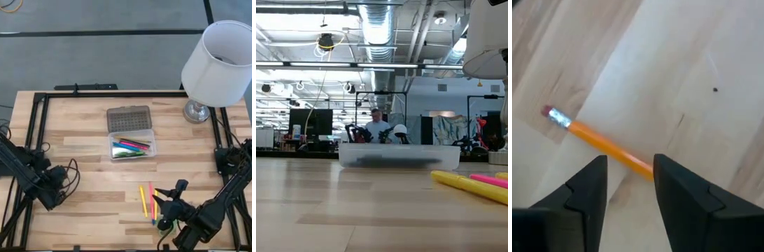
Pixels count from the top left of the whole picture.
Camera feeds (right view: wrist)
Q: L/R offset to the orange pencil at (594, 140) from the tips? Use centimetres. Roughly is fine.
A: Left 2 centimetres.
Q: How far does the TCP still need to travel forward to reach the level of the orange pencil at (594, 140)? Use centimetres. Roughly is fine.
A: 3 centimetres.
